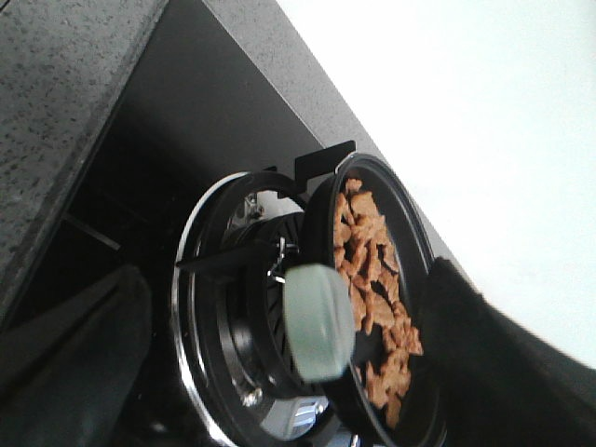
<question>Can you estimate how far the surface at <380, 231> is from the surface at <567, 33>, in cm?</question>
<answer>26.4 cm</answer>
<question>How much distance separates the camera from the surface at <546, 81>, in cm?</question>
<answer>45.0 cm</answer>
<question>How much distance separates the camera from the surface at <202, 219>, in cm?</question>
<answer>25.0 cm</answer>
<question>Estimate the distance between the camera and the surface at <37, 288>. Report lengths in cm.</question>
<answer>18.1 cm</answer>
